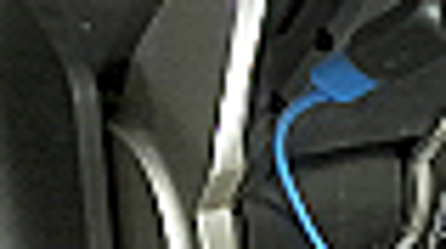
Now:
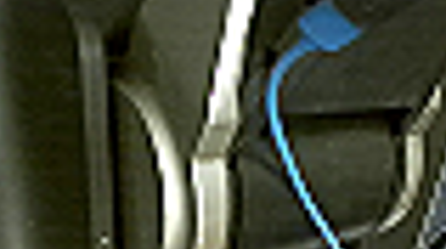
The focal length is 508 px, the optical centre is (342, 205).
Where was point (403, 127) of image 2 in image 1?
[414, 154]
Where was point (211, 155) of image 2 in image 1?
[217, 204]
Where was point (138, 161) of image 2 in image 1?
[138, 206]
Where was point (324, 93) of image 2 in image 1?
[333, 130]
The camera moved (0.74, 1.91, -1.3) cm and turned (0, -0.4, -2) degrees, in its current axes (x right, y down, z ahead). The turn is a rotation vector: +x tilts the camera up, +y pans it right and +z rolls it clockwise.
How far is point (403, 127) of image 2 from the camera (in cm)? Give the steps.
In image 1: (414, 154)
Lens distortion: small
With the camera's turn undone = (414, 154) rotated by (0, 0.4, 2) degrees = (419, 157)
Parallax in y = 157 - 127 = 30 px
Pixels from centre = 157 - 205 = -48 px
Depth = (focal length * move down - pixels from centre * move ahead) / parallax = (508 * 1.91 - (-48) * (-1.3)) / 30 = (970.28 - 62.4) / 30 = 907.88 / 30 = 30.3 cm
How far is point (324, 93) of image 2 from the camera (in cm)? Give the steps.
In image 1: (333, 130)
Lens distortion: small
With the camera's turn undone = (333, 130) rotated by (0, 0.4, 2) degrees = (339, 130)
Parallax in y = 130 - 93 = 37 px
Pixels from centre = 130 - 205 = -75 px
Depth = (focal length * move down - pixels from centre * move ahead) / parallax = (508 * 1.91 - (-75) * (-1.3)) / 37 = (970.28 - 97.5) / 37 = 872.78 / 37 = 23.6 cm
